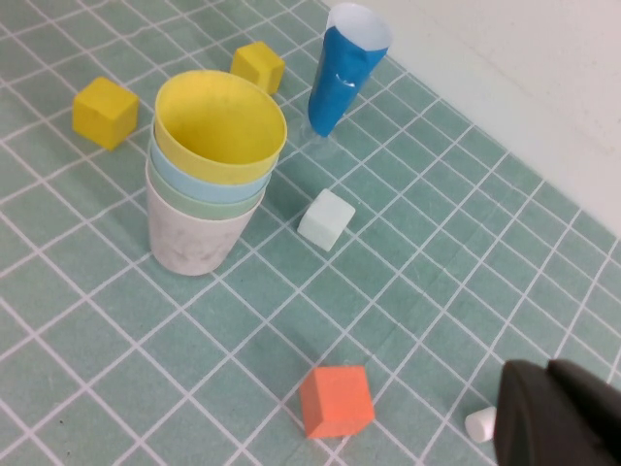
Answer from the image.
- Give me the range from the camera to the point at column 247, row 68. (Unit: mm) Format: JSON
- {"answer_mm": 567}
- Work out how far the pale pink cup is from the camera's viewpoint. (Unit: mm) Format: JSON
- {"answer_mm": 407}
- Find a light blue cup. Give the pixel, then the depth in mm. Format: JSON
- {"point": [197, 186], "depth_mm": 349}
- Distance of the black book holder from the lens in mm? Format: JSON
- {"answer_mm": null}
